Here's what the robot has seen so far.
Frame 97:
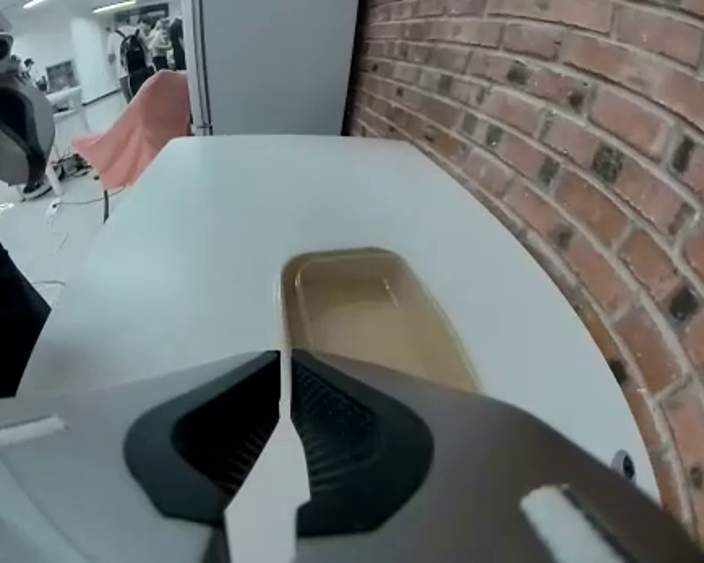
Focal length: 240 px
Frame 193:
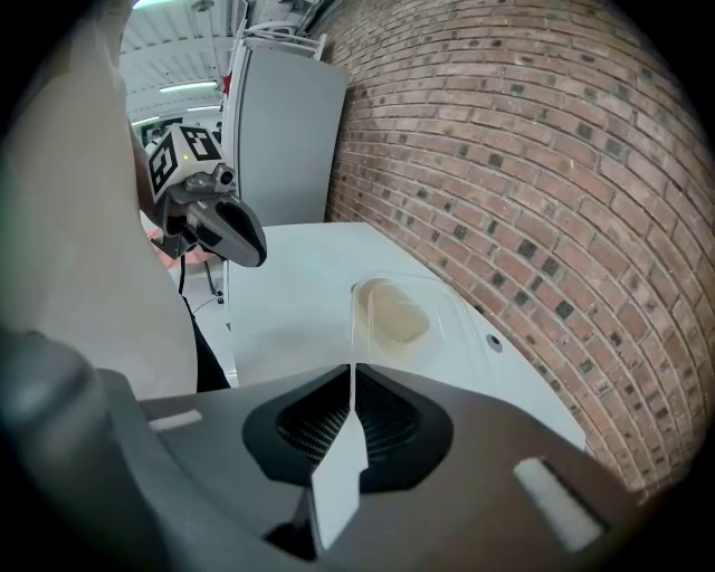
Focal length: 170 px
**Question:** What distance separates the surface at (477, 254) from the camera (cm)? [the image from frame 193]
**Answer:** 43.5 cm

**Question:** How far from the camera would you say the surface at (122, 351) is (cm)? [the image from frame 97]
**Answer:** 14.2 cm

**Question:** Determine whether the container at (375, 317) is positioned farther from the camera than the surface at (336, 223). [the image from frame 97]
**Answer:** No

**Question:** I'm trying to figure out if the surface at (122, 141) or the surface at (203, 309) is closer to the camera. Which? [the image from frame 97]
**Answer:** The surface at (203, 309)

